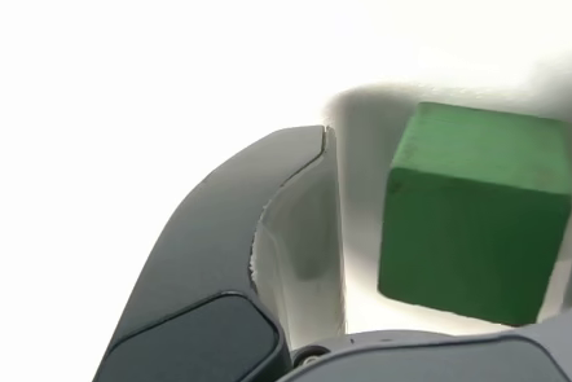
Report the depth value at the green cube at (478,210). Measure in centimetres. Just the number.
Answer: 10.8
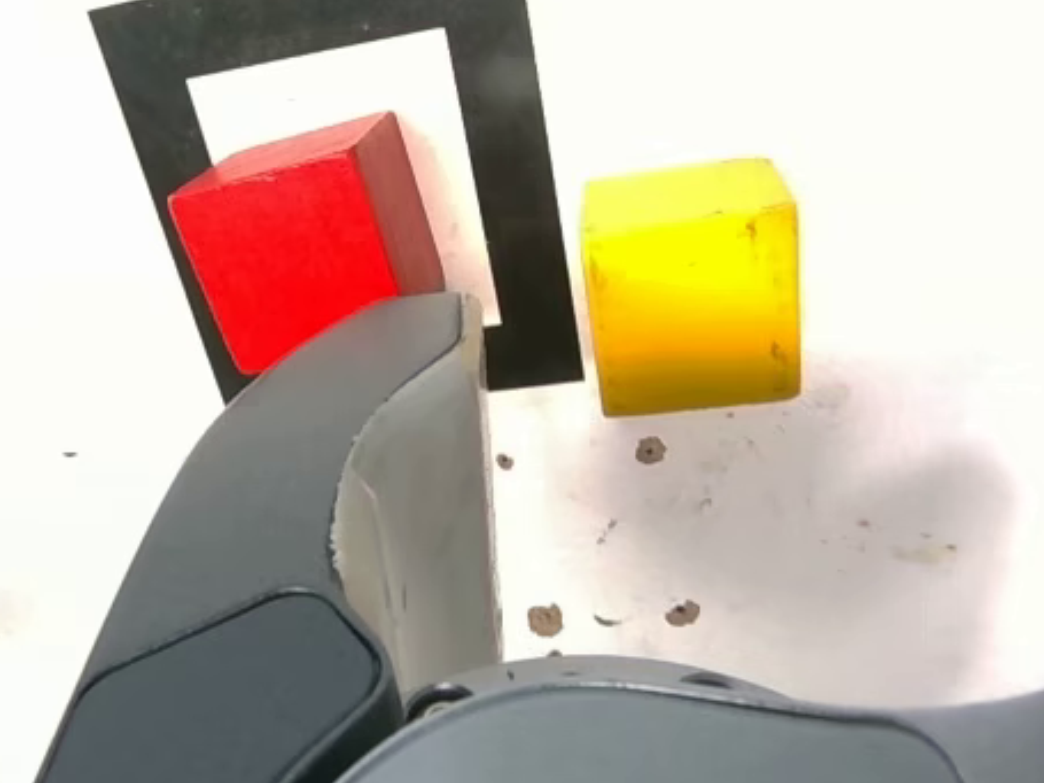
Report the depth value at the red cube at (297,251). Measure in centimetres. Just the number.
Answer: 17.7
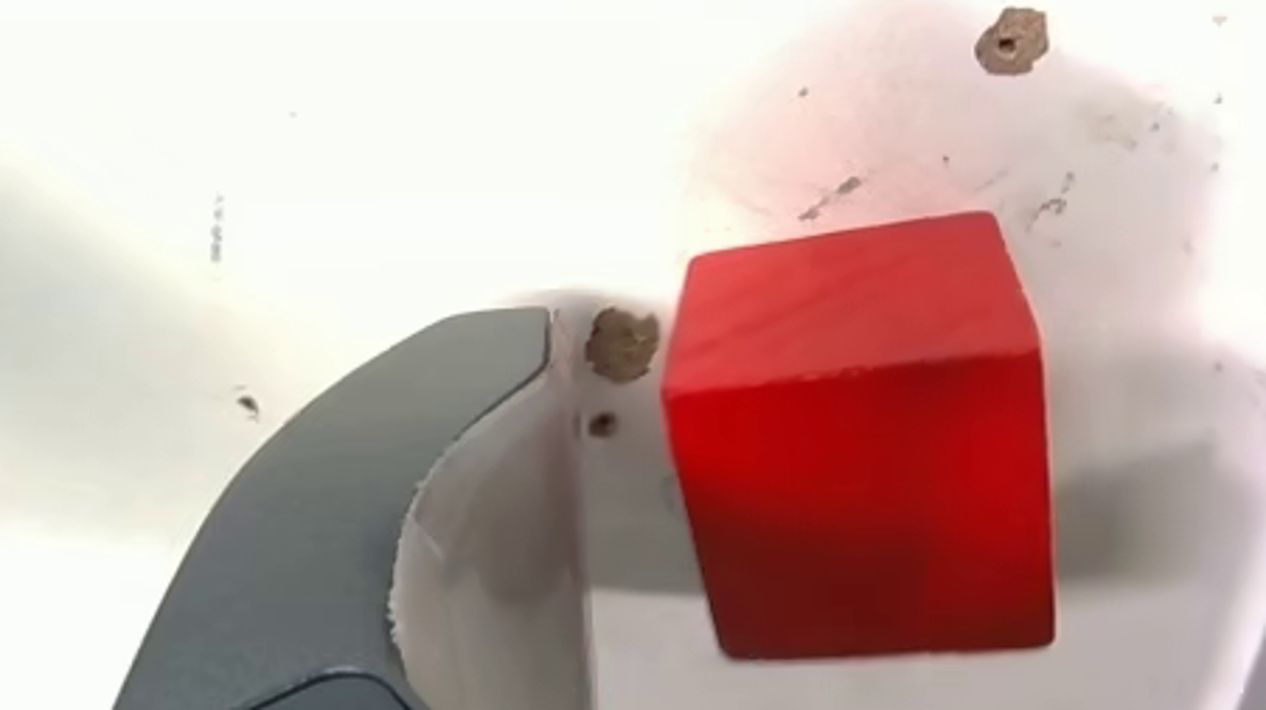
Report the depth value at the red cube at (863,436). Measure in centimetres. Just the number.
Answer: 11.4
